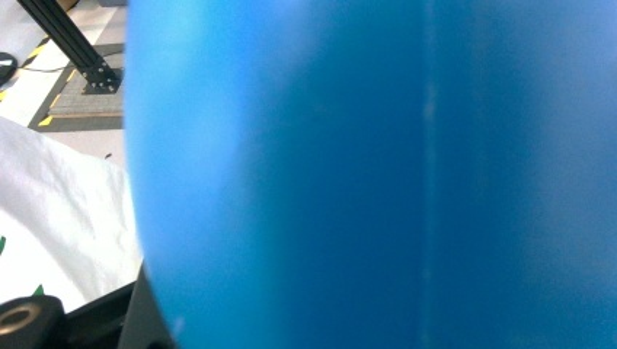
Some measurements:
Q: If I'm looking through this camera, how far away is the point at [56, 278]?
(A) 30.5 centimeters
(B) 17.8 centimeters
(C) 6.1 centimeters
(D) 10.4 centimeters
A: A
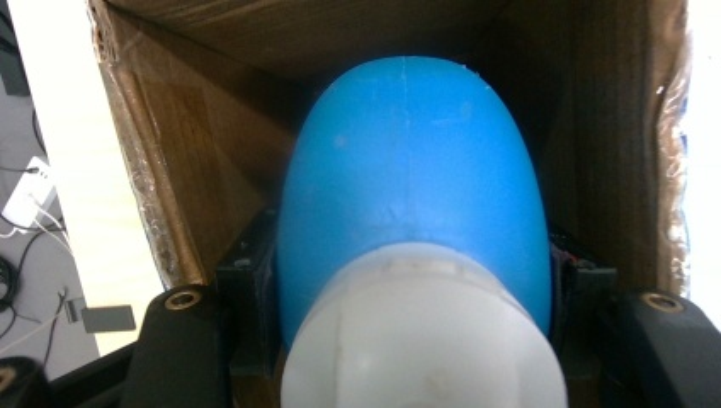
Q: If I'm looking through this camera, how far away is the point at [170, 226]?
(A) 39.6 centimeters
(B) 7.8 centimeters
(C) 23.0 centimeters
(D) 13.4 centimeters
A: B
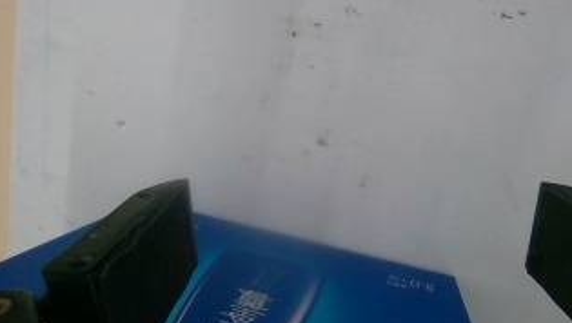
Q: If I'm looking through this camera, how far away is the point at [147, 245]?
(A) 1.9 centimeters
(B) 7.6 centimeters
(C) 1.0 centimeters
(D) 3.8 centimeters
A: B
